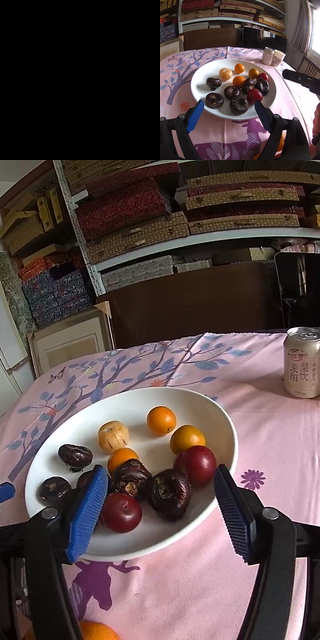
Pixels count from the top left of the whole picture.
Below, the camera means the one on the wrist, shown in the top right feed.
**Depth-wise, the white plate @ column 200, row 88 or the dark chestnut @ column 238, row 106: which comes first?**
The dark chestnut

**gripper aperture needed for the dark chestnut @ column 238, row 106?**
4.0 cm

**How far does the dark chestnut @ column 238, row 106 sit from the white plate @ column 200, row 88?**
11.9 cm

